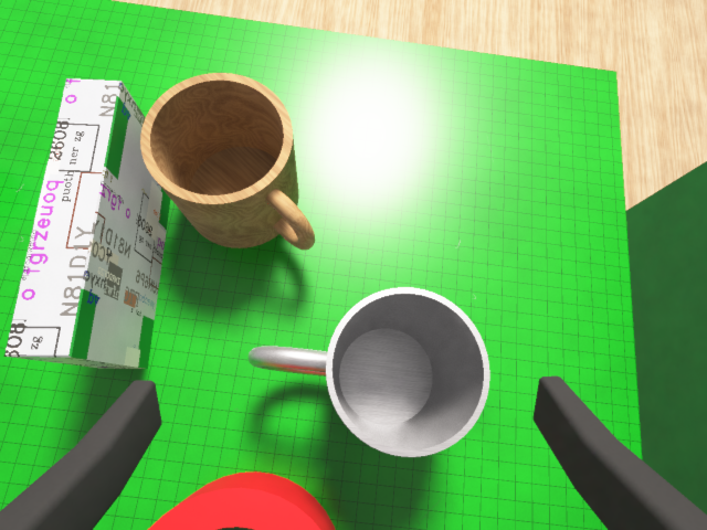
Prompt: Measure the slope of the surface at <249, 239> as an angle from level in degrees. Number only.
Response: 89

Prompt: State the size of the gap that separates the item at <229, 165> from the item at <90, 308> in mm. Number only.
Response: 8

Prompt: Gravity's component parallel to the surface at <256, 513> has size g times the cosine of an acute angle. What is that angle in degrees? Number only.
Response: 90

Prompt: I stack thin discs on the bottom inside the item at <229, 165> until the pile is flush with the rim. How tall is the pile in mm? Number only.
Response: 69

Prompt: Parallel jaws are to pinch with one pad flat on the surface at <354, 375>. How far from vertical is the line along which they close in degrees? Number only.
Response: 0

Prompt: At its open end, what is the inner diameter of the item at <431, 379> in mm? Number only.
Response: 70

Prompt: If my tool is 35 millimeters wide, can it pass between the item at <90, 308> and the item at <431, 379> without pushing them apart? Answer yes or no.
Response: yes

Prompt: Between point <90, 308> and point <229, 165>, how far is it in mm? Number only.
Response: 143

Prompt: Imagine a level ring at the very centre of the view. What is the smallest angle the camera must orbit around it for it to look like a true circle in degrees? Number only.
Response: 17

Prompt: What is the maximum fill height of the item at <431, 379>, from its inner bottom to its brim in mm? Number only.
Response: 78

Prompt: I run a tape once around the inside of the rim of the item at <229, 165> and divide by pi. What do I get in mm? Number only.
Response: 71

